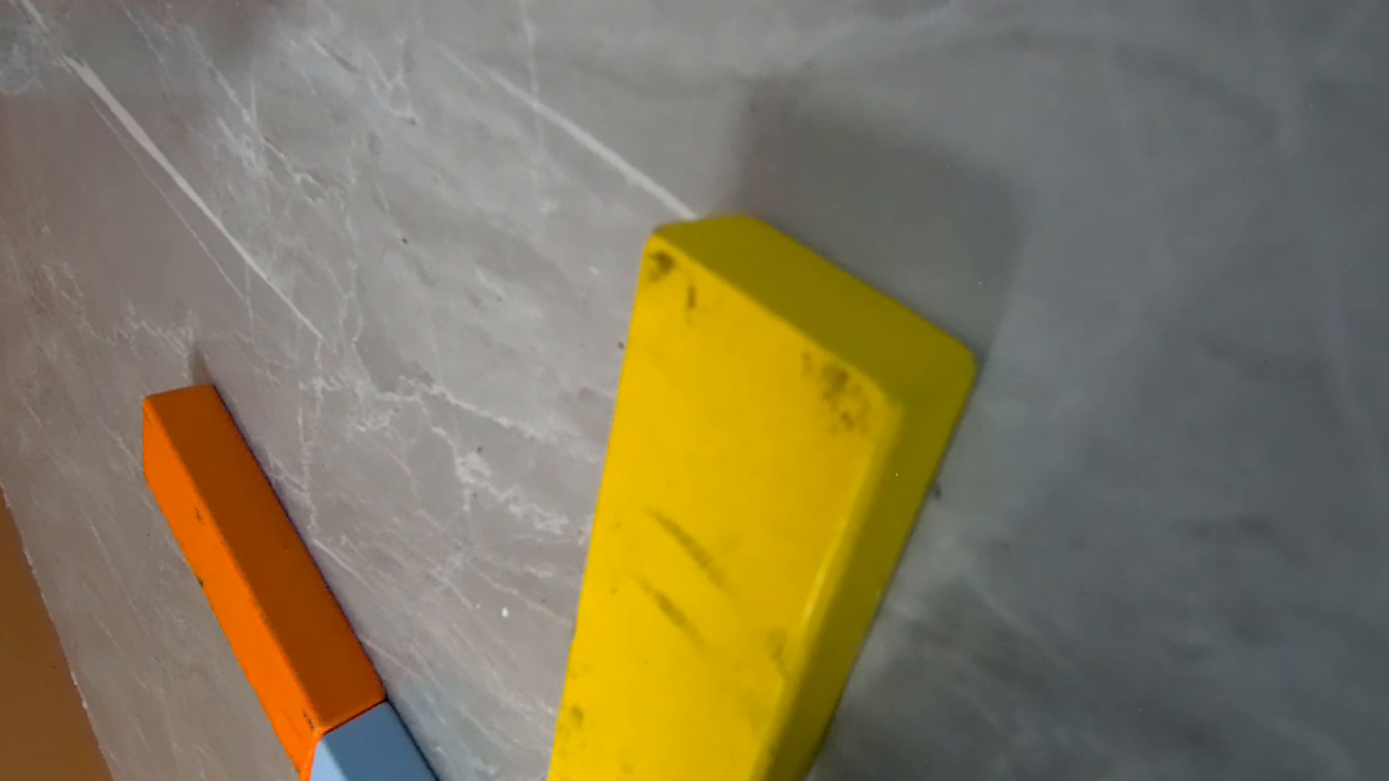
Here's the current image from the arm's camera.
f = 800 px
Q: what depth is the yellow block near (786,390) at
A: 0.067 m
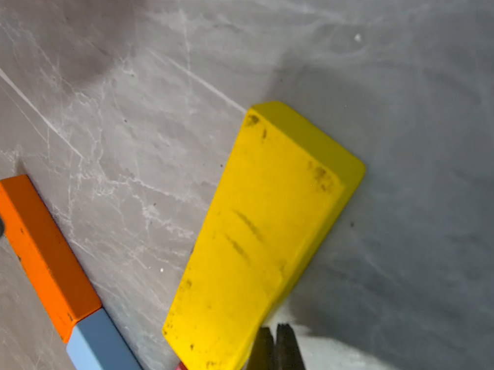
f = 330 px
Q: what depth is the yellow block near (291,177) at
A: 0.075 m
